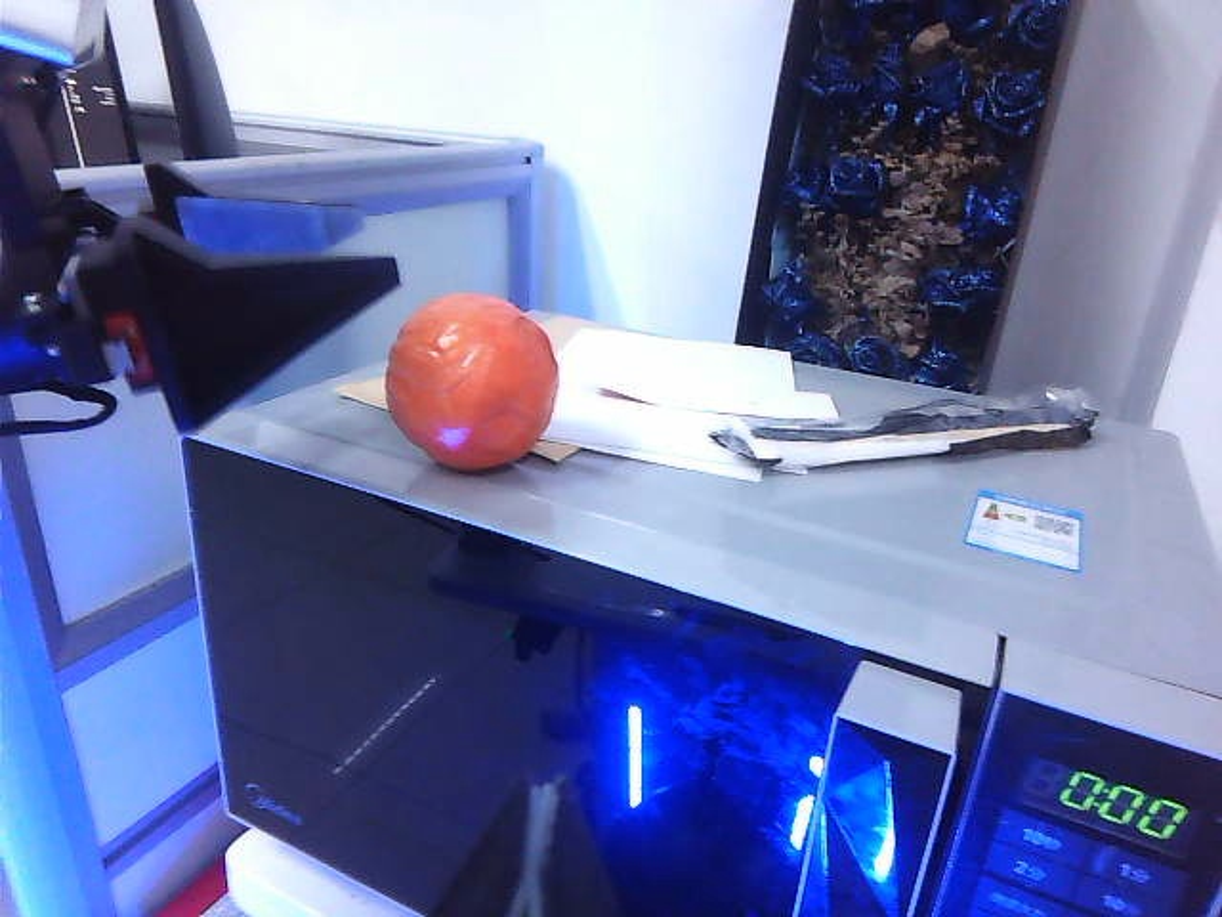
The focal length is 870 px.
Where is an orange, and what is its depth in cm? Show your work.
Location: (472, 379)
Edges: (471, 293), (471, 470)
Apparent size = 470 - 293 = 177 px
True size ~ 7.7 cm
Depth = focal length * true size / apparent size = 870 * 7.7 / 177 = 37.8 cm
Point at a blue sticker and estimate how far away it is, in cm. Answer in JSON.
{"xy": [1024, 530], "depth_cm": 37.9}
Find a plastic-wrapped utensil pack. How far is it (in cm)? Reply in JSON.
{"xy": [915, 428], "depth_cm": 45.5}
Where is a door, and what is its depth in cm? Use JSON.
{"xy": [442, 667], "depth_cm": 38.7}
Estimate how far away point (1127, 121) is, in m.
0.718
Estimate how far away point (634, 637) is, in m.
0.335
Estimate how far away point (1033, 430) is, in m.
0.462
